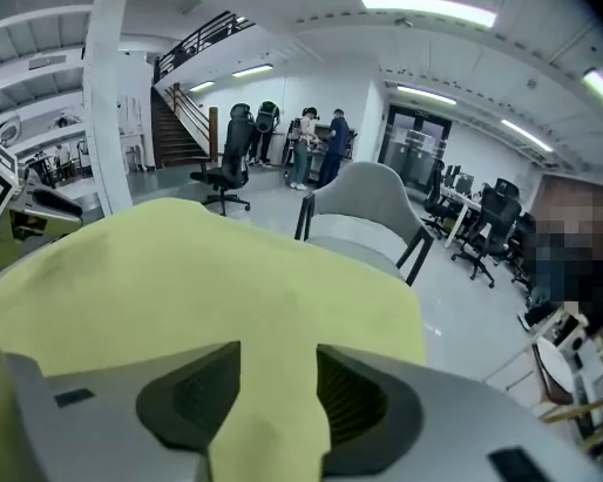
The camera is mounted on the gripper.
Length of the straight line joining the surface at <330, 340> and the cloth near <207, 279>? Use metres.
0.163
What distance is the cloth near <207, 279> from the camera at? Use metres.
0.200
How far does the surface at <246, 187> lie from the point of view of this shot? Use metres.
2.653
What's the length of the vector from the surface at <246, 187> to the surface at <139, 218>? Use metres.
2.541
